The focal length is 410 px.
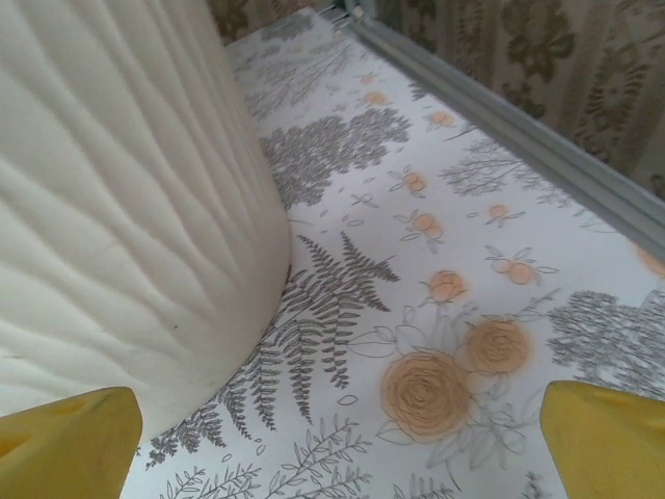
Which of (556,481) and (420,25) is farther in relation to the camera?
(420,25)

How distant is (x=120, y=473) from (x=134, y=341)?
0.068 metres

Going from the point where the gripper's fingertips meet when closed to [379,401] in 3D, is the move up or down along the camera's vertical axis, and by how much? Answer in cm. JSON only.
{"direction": "down", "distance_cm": 3.6}

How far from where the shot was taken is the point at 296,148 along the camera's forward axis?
30.5 cm

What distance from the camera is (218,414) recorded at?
20.2 centimetres

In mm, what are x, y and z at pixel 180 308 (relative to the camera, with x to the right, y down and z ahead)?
(-60, 23, 157)

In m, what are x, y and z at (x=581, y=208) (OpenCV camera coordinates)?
(0.137, -0.023, 0.224)

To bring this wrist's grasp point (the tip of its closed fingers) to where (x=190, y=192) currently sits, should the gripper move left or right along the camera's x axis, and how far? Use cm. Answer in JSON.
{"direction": "left", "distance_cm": 5.3}

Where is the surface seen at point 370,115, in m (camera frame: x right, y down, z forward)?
(0.027, -0.101, 0.308)

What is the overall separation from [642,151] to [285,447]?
0.281 metres

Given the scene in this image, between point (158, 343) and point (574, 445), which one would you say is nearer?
point (574, 445)

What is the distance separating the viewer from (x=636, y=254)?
20.3 cm

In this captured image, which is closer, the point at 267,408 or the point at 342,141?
the point at 267,408

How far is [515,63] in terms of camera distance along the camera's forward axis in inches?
12.60

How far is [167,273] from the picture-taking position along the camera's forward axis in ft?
0.479

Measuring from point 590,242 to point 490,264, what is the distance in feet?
0.173

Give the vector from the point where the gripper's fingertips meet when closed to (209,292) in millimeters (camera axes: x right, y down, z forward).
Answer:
(-53, -18, 74)

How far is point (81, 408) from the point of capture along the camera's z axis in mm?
79

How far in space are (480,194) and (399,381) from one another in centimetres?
12.3

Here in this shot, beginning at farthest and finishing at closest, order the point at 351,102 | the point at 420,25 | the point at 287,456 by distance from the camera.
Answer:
the point at 420,25 > the point at 351,102 > the point at 287,456

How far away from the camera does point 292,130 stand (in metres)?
0.318

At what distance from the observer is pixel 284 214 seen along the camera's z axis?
24.3cm

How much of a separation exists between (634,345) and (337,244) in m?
0.155

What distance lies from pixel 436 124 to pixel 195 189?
199 mm

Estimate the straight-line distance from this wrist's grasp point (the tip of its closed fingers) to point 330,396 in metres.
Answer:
0.108

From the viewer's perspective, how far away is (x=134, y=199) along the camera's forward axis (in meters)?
0.125

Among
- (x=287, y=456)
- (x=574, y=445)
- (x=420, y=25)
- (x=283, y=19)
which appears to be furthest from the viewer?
(x=283, y=19)
